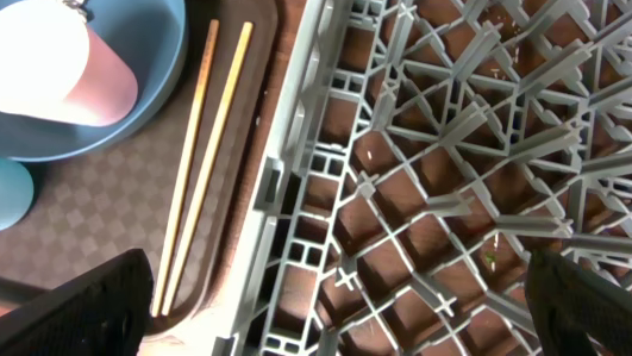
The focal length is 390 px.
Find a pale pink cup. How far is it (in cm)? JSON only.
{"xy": [47, 74], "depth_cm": 23.6}
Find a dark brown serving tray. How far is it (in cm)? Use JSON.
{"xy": [98, 214], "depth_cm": 30.6}
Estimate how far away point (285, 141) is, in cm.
21.3
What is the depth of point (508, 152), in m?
0.29
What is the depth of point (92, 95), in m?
0.26
